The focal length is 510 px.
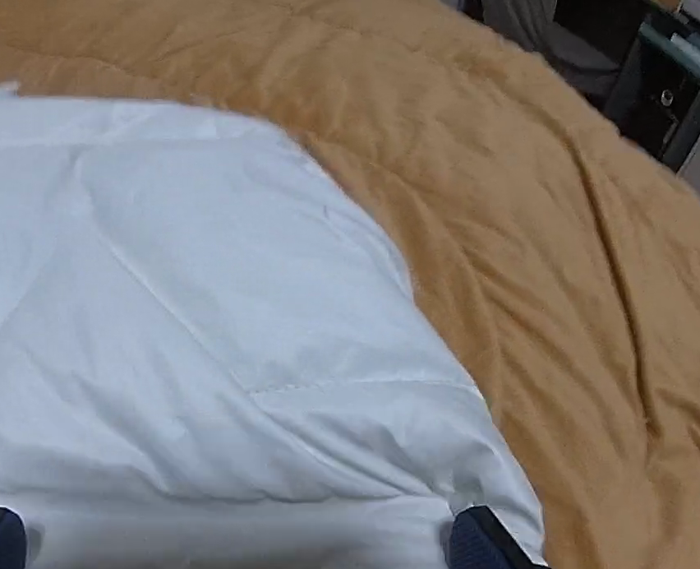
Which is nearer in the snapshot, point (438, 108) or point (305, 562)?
point (305, 562)

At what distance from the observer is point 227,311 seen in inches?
5.84

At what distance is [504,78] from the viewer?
0.571 meters

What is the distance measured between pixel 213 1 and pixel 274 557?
0.675 meters

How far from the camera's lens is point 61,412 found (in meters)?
0.117

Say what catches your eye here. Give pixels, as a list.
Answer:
- orange cover [571,234]

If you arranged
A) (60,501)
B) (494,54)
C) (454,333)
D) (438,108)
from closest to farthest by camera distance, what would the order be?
1. (60,501)
2. (454,333)
3. (438,108)
4. (494,54)

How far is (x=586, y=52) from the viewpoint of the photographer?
136.2cm

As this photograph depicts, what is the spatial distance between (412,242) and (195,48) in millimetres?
337

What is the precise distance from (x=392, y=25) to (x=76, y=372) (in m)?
0.668

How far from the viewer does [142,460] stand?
0.117 metres

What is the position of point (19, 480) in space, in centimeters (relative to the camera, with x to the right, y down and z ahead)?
(-8.6, 5.0, 10.6)

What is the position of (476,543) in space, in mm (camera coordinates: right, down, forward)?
(30, 55, 100)

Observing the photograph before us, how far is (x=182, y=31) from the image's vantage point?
48.6cm

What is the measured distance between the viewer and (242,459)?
122mm

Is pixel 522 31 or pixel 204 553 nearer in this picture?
pixel 204 553

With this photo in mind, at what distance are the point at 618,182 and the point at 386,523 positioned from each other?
43.9 cm

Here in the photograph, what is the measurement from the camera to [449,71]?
53.9 centimetres
